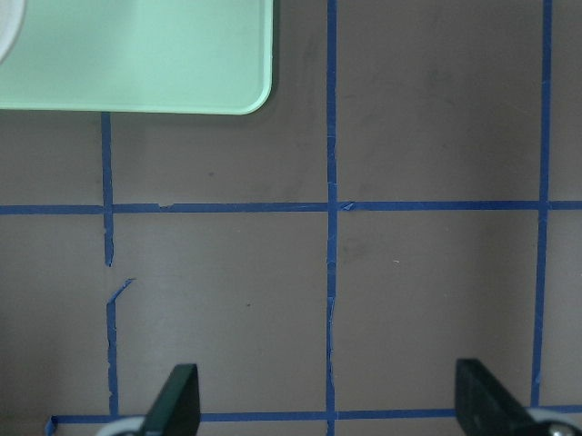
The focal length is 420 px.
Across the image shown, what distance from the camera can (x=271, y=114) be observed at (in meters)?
0.46

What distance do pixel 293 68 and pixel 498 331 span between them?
0.37 meters

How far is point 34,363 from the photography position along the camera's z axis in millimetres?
465

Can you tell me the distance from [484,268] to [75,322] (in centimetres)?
45.7

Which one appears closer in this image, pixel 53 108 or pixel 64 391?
pixel 53 108

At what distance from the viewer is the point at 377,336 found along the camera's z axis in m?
0.47

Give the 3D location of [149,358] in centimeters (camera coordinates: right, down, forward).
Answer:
(-15.8, 15.4, 46.8)

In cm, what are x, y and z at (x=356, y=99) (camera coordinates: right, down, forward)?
(6.9, -13.0, 45.6)

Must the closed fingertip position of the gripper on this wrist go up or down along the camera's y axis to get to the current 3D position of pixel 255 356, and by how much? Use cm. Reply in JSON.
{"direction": "down", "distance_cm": 9.6}

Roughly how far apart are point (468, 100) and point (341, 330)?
0.29 meters

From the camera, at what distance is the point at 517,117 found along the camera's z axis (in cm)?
46.1

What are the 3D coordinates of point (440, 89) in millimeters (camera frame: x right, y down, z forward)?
(161, -141, 457)

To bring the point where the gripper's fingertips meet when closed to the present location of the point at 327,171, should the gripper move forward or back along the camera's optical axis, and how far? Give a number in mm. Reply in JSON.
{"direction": "forward", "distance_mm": 300}

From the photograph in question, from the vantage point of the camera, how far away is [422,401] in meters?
0.48

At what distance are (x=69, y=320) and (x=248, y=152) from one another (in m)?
0.27

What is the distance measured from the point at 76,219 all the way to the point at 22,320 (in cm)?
12.8

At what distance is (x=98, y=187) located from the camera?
0.45 metres

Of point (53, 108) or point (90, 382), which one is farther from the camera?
point (90, 382)

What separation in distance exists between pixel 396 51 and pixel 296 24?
111mm

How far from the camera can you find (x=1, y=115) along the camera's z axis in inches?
17.56

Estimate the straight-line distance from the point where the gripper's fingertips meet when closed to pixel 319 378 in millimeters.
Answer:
339

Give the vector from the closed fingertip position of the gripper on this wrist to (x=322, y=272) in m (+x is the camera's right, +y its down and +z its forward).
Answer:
(0.021, 0.002, 0.308)

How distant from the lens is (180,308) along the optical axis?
0.47 metres

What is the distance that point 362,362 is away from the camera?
47.6 cm
